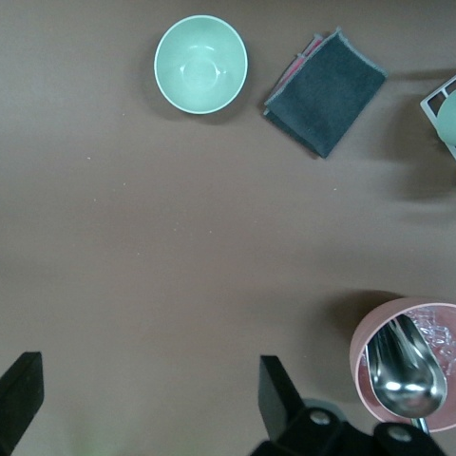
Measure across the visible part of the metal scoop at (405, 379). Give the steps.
Actual size ≈ 9.9 cm
Edges: (377, 397), (436, 360)
Size in the image = √((436 - 377)² + (397 - 360)²) = 70 px
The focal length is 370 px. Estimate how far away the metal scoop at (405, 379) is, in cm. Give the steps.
Depth = focal length × actual size / size in the image = 370 × 9.9 / 70 = 52.3 cm
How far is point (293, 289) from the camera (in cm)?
58.5
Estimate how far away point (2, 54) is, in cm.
53.4
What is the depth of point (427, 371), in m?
0.522
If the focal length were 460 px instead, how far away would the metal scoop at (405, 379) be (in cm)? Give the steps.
Depth = focal length × actual size / size in the image = 460 × 9.9 / 70 = 65.1 cm
